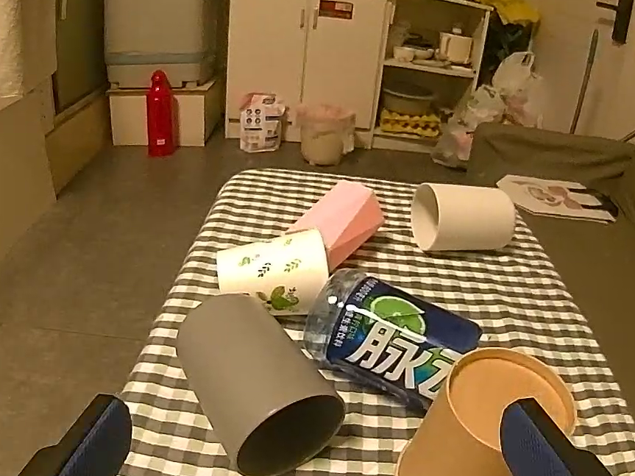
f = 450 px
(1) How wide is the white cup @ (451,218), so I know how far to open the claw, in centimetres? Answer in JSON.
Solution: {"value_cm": 7}
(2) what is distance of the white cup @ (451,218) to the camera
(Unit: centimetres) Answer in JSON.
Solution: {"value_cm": 43}
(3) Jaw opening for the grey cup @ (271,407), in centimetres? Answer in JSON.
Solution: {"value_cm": 6}
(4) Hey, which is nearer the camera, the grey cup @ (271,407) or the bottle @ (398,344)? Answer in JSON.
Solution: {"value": "grey cup"}
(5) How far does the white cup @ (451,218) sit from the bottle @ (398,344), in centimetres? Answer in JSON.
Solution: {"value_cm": 21}
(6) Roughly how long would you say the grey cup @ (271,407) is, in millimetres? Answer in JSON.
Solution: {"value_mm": 116}
